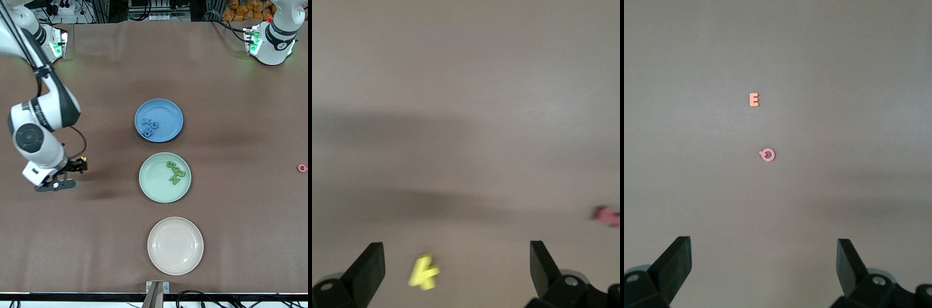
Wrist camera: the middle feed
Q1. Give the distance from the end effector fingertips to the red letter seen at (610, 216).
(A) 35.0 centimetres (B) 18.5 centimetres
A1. (B)

